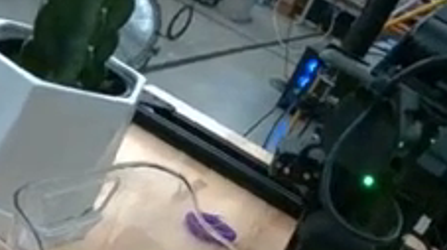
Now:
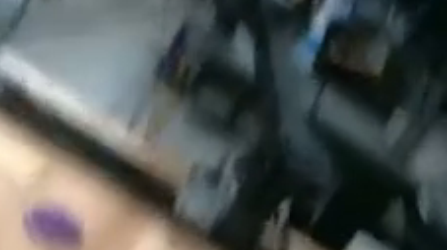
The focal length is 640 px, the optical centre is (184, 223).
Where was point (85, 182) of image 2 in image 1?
[235, 191]
